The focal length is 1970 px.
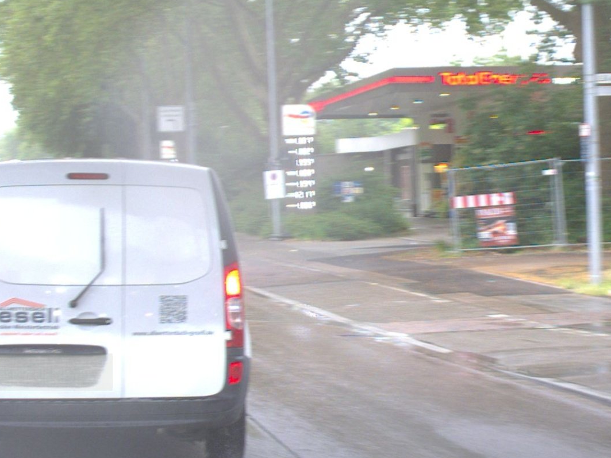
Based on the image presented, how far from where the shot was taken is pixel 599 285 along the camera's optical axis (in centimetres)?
3125

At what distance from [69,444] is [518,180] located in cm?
3380

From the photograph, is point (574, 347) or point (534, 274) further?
point (534, 274)

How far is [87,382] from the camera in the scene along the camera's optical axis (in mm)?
10352

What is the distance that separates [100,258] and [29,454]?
107cm

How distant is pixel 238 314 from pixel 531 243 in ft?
106

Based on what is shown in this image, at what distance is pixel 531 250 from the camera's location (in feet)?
140

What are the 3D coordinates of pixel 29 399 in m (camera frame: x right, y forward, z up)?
(-1.44, 10.32, -0.88)

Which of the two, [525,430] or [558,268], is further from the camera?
[558,268]

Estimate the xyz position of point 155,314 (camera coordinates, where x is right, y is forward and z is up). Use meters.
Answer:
(-0.79, 10.41, -0.45)

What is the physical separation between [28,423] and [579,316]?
55.0ft

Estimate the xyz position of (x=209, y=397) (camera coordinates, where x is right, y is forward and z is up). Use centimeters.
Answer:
(-51, 1045, -88)

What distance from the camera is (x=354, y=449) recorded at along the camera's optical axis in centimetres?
1271

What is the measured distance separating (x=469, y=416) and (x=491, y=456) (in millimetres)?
2472

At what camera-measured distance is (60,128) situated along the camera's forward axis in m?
10.4

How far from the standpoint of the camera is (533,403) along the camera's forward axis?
15.4m

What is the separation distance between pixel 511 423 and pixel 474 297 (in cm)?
1638

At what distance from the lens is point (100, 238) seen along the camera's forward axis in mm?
10393

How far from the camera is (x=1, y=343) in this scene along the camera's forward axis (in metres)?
10.3

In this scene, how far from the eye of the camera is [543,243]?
43.0 m

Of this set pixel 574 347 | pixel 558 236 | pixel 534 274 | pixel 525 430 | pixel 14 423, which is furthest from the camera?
pixel 558 236

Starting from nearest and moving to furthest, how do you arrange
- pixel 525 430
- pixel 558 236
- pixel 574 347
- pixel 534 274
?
pixel 525 430
pixel 574 347
pixel 534 274
pixel 558 236

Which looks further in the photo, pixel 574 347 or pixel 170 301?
pixel 574 347
